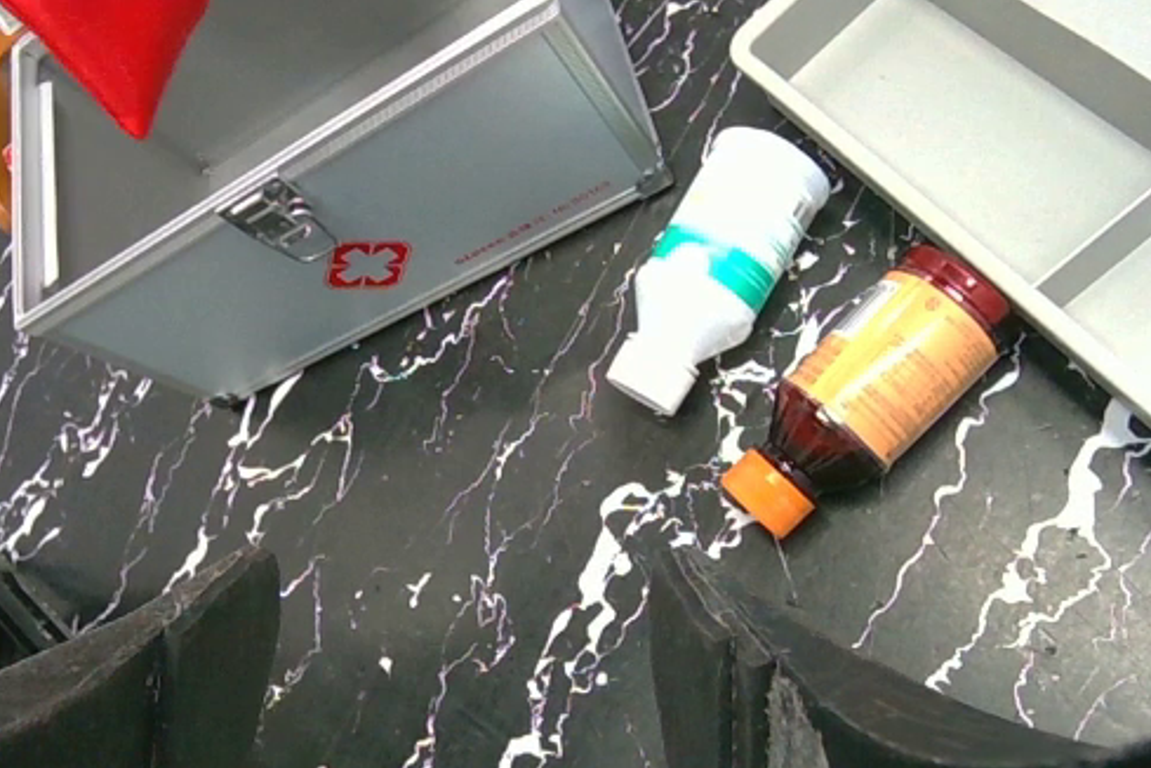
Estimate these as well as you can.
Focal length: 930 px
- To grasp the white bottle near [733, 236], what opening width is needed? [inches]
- About 1.7 in across.
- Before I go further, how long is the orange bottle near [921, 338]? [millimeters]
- Around 98 mm, longest side.
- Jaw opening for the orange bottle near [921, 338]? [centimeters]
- Probably around 4.1 cm.
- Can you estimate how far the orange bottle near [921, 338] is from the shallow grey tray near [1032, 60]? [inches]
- Approximately 4.8 in.
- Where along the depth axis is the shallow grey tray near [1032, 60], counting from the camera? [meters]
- About 0.317 m from the camera.
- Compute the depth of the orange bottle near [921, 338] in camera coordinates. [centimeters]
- Depth: 27.8 cm.
